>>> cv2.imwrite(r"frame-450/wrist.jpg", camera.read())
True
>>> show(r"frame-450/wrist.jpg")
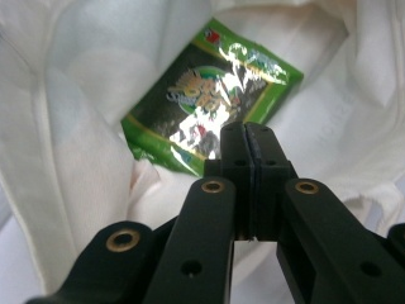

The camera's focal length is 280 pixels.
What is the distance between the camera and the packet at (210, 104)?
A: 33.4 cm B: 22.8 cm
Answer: B: 22.8 cm
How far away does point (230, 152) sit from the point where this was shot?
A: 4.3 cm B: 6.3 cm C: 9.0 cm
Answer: C: 9.0 cm
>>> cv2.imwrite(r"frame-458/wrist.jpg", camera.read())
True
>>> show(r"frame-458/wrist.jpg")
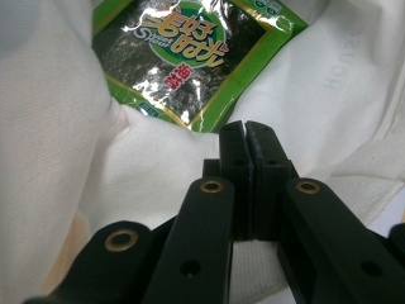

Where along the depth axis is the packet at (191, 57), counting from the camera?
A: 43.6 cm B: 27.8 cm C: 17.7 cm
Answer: C: 17.7 cm
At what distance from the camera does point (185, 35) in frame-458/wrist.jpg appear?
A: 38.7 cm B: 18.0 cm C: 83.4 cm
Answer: B: 18.0 cm
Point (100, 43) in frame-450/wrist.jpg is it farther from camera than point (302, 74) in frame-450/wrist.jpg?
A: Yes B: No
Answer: B: No
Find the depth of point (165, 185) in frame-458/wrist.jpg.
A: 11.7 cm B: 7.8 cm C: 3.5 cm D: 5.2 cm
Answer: A: 11.7 cm
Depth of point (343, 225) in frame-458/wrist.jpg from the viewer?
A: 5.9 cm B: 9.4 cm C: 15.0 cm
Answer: A: 5.9 cm
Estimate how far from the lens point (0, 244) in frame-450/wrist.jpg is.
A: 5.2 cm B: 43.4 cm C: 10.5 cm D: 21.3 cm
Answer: D: 21.3 cm
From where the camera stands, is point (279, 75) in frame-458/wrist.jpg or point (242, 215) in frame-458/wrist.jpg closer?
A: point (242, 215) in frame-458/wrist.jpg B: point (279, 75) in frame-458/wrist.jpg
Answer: A: point (242, 215) in frame-458/wrist.jpg
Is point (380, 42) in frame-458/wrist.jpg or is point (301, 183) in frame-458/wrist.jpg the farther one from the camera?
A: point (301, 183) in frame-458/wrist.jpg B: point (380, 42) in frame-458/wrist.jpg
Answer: B: point (380, 42) in frame-458/wrist.jpg
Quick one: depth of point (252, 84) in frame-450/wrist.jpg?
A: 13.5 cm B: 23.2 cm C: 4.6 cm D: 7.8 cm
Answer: B: 23.2 cm
